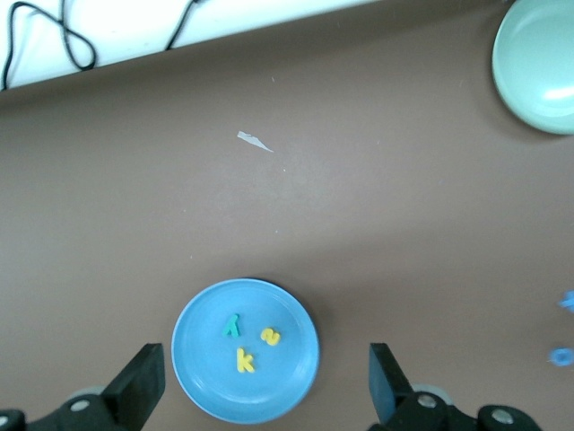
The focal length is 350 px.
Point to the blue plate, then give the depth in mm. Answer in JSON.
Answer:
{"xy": [194, 359], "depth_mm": 477}

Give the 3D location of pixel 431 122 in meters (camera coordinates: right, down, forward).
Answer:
(0.196, -0.133, 0.477)

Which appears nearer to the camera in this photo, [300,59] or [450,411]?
[450,411]

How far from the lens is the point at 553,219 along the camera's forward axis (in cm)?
47.7

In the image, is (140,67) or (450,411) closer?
(450,411)

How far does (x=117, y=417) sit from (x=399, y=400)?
0.090 metres

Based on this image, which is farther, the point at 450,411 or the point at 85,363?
the point at 85,363

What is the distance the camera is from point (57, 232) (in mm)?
490

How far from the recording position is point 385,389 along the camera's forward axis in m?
0.122

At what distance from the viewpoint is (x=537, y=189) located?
1.562 feet

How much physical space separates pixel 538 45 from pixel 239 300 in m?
0.531

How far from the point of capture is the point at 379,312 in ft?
1.587

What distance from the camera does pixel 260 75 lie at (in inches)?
18.89

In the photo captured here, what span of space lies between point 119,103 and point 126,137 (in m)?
0.049

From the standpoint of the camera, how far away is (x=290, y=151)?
1.579 feet

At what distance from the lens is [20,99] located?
0.486m

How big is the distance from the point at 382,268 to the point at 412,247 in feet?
0.164

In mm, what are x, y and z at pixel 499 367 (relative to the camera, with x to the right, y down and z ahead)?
(293, 207, 482)
